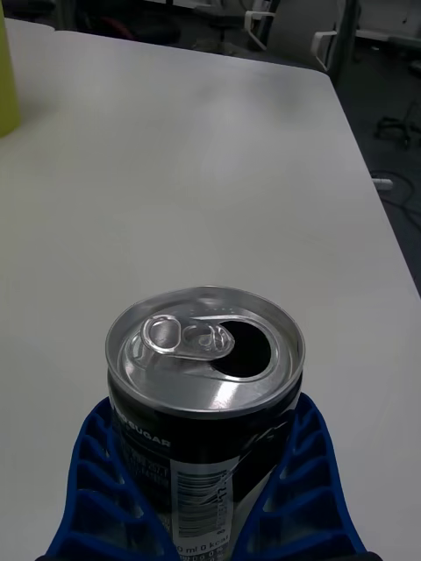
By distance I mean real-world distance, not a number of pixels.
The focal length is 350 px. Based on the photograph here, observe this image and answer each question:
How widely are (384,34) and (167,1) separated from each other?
238.4cm

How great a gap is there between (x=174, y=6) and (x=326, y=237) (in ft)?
14.395

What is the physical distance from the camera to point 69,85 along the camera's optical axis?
51.3 centimetres

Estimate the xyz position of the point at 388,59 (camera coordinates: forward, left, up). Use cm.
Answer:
(412.4, -215.8, 270.0)

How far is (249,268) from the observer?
10.91 inches

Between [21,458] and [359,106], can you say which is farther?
[359,106]

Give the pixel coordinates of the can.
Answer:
(205, 385)

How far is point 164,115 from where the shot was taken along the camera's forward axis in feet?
1.555

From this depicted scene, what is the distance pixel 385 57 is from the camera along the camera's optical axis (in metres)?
4.178

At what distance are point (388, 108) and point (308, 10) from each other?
1.260 metres

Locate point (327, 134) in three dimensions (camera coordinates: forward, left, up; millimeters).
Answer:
(486, -167, 210)

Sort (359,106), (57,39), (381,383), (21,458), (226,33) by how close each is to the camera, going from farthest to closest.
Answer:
(226,33), (359,106), (57,39), (381,383), (21,458)

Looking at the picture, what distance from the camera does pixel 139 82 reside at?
1.813ft

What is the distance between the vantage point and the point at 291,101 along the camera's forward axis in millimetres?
569

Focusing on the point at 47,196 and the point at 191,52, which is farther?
the point at 191,52

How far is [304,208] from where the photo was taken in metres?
0.348

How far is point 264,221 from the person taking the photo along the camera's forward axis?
0.326 metres

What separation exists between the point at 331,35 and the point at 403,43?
221.3 cm
